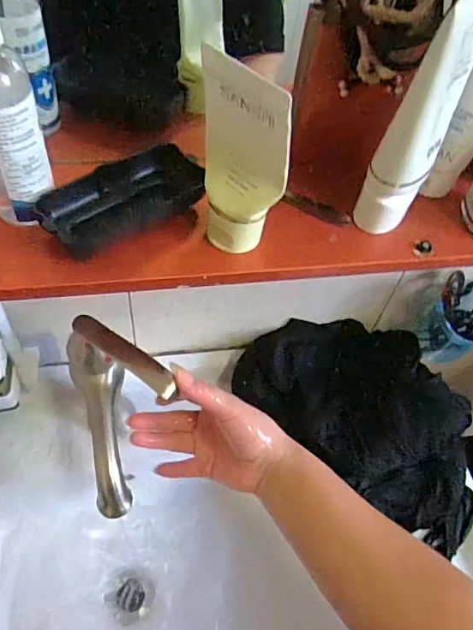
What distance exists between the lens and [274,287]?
56.3cm

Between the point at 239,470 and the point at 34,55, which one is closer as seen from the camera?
the point at 34,55

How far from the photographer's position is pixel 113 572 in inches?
21.61

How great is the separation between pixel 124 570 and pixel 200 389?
1.047 feet

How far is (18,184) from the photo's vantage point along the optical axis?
290 millimetres

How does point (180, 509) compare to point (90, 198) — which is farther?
point (180, 509)

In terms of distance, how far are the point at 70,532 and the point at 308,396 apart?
0.339 meters

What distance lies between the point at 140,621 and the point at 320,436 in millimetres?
295

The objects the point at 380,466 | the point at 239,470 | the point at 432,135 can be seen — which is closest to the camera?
the point at 432,135

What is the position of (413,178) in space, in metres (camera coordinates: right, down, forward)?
(0.113, -0.087, 0.321)

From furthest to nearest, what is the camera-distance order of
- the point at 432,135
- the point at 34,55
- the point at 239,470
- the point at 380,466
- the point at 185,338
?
the point at 185,338, the point at 380,466, the point at 239,470, the point at 34,55, the point at 432,135

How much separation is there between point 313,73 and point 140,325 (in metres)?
0.319

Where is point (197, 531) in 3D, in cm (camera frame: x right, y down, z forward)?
(-4.8, 26.7, 56.7)

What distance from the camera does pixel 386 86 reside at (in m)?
0.324

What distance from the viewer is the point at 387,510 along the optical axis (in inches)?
19.00

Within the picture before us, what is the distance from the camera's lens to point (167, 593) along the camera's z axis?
20.92 inches

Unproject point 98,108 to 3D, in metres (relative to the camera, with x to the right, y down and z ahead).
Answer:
(-0.107, -0.159, 0.383)

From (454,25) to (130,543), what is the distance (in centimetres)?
58.0

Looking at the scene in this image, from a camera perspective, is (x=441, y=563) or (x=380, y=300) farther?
(x=380, y=300)

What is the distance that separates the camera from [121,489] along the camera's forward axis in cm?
39.4

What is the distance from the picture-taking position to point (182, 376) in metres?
0.375

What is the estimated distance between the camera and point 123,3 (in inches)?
13.99

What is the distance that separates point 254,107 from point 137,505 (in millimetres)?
503
